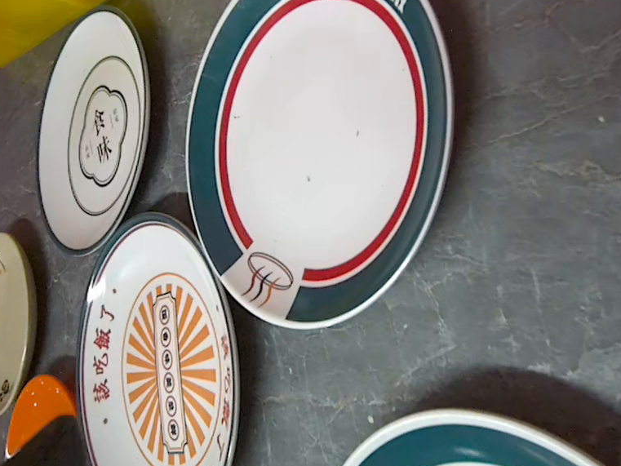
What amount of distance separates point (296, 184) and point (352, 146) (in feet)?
0.137

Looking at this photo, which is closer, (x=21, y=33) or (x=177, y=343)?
(x=177, y=343)

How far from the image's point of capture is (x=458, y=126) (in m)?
0.231

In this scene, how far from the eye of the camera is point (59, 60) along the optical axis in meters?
0.471

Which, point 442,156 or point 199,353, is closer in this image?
point 442,156

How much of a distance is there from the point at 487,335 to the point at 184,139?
0.237 metres

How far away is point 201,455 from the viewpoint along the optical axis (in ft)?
1.133

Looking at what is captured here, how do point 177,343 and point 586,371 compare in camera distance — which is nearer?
point 586,371

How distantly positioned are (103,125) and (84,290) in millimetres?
126

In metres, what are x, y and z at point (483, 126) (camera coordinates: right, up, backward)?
(0.073, 0.042, -0.222)

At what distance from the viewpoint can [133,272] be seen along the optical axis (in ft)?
1.309

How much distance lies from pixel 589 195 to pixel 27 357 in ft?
1.540

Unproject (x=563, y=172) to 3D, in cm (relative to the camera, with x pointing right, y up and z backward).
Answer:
(9.5, 2.2, -20.0)

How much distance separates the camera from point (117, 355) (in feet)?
1.365

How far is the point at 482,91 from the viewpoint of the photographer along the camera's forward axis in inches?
8.75

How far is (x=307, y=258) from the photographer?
28.6cm

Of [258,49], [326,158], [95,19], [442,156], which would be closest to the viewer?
[442,156]

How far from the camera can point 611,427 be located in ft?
0.638

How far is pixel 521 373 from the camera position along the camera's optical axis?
216mm

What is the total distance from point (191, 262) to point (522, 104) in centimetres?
21.7

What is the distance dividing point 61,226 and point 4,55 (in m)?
0.230

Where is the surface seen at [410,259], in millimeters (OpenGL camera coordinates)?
(46, -10, -250)

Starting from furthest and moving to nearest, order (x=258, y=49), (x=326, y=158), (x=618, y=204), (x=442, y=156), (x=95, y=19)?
(x=95, y=19), (x=258, y=49), (x=326, y=158), (x=442, y=156), (x=618, y=204)
